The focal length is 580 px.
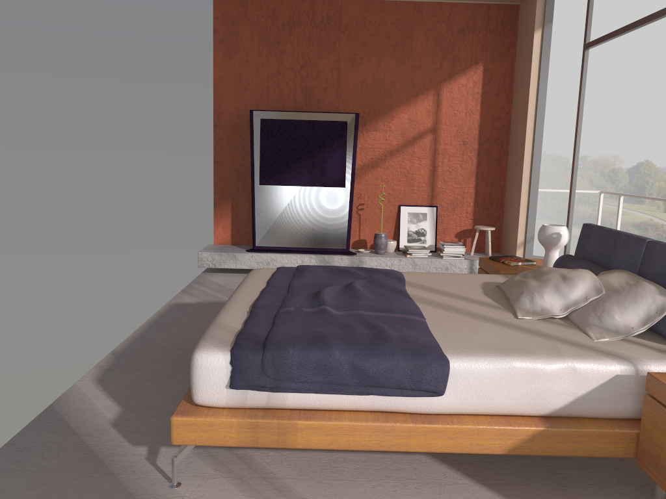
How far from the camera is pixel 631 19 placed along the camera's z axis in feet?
67.0

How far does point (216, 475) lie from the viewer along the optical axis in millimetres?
2464

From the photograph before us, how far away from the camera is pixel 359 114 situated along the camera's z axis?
6754 mm

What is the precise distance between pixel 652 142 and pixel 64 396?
2189 centimetres

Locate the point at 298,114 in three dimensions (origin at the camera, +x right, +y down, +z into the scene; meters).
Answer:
(-0.38, -1.49, 6.38)

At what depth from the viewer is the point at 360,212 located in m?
6.93

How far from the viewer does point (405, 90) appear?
22.0 ft

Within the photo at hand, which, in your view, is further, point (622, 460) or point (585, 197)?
point (585, 197)

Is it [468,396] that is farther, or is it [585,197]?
[585,197]

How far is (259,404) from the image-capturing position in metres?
2.38

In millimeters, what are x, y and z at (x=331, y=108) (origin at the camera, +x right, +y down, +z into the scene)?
(-19, -1653, 6741)

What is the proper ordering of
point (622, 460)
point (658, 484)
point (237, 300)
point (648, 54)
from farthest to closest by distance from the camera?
point (648, 54) > point (237, 300) > point (622, 460) > point (658, 484)

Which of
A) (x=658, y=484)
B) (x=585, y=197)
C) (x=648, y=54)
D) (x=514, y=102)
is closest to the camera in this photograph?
(x=658, y=484)

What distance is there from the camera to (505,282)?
3523 millimetres

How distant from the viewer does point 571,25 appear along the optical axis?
21692 mm

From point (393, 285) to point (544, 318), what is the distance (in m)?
0.94

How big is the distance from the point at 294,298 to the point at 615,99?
21530 mm

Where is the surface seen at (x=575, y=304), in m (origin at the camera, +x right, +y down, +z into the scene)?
(1.24, 0.28, 2.94)

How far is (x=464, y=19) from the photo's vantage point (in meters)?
6.59

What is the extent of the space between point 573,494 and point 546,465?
23 centimetres

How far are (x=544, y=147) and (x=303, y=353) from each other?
22.6 m

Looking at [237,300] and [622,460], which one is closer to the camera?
[622,460]

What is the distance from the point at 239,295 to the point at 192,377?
919 millimetres
